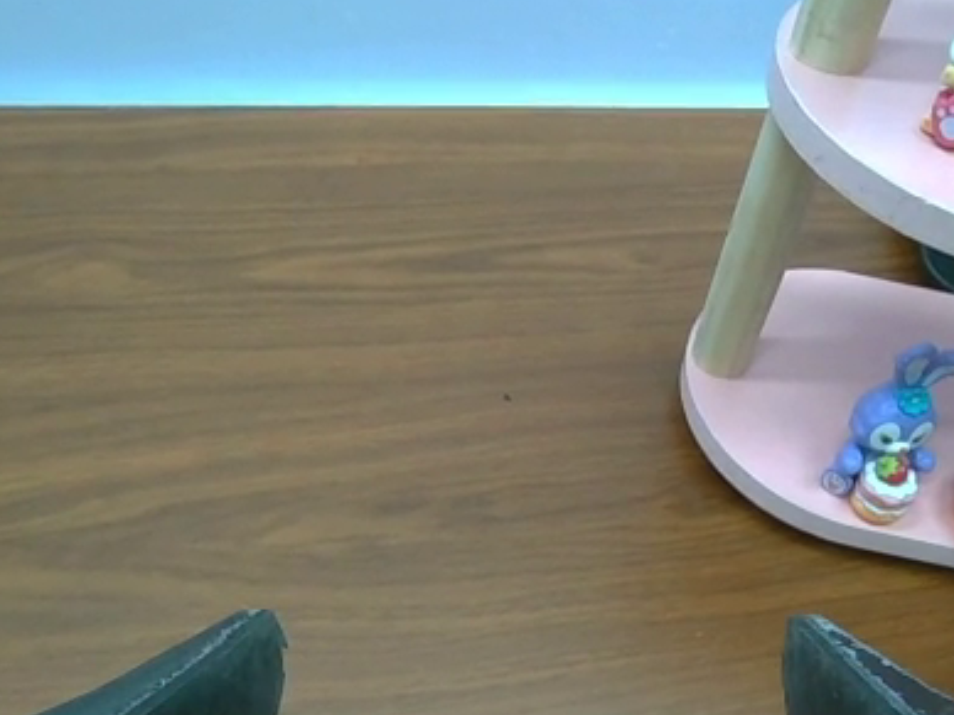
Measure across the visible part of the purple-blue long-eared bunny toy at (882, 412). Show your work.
True size ≈ 3.4 cm
Endpoints: (858, 399), (927, 436)
Size in the image = √((927 − 858)² + (436 − 399)²) = 78 px
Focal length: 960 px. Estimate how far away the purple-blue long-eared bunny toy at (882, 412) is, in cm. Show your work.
Depth = focal length × true size / size in the image = 960 × 3.4 / 78 = 41.8 cm
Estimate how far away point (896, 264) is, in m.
0.594
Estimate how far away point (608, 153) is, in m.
0.628
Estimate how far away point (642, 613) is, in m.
0.424
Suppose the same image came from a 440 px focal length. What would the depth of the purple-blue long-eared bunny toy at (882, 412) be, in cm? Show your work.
Depth = focal length × true size / size in the image = 440 × 3.4 / 78 = 19.2 cm
